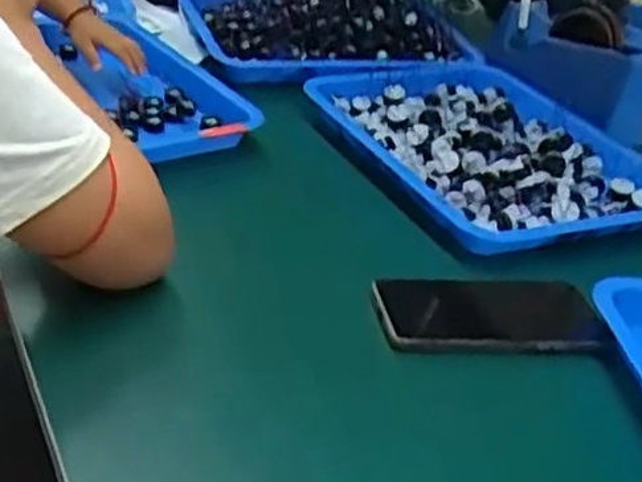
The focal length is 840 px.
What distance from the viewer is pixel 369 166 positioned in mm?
811

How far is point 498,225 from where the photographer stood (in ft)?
2.459

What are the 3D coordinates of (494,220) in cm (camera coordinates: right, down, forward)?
(14.1, -1.5, 75.1)

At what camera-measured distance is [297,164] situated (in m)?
0.839

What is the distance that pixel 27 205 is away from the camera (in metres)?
0.492

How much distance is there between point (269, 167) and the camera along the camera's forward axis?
32.71 inches

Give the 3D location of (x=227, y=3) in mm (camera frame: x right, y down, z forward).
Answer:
(-124, -298, 1091)

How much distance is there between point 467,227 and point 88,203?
354 millimetres

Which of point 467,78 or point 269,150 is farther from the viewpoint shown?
point 467,78

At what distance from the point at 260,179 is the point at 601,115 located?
386 millimetres

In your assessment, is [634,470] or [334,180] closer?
[634,470]

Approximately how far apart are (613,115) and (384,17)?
274 millimetres

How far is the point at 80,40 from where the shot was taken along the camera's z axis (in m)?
0.874

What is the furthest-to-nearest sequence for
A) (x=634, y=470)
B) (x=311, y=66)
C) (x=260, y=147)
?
(x=311, y=66), (x=260, y=147), (x=634, y=470)

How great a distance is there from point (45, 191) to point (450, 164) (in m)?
0.411

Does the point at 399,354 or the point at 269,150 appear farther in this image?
the point at 269,150

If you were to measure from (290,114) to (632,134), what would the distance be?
1.191 ft

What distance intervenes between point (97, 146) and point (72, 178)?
0.092 ft

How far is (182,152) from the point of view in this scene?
2.606 feet

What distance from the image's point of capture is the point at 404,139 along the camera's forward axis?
0.838 metres

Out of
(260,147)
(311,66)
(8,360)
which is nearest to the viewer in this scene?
(8,360)

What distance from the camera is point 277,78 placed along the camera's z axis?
38.56 inches

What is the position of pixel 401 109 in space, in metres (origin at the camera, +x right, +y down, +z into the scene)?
(0.075, -0.130, 0.887)
